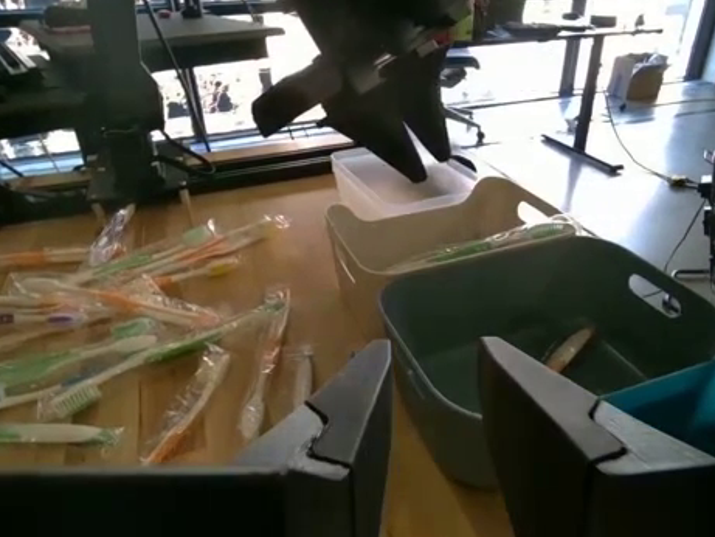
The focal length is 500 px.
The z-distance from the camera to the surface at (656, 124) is 3614 mm.
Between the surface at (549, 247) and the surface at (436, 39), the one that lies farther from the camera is the surface at (549, 247).
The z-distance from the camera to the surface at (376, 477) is 80 mm.
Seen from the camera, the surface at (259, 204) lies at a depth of 678 mm.
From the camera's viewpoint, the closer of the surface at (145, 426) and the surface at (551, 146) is the surface at (145, 426).
